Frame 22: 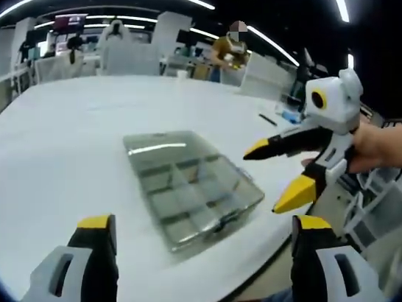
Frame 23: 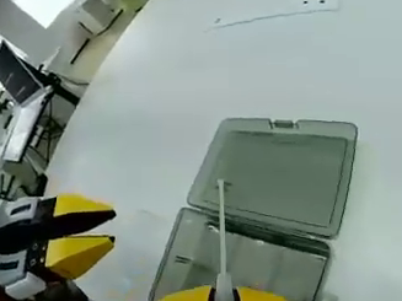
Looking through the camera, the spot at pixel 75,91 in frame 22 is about 52.0 cm away.
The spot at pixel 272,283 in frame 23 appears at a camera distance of 22.6 cm.
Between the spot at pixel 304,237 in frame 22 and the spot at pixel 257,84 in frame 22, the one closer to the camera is the spot at pixel 304,237 in frame 22.
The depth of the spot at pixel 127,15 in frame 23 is 381.7 cm.
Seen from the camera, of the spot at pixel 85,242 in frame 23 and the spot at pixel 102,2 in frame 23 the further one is the spot at pixel 102,2 in frame 23.
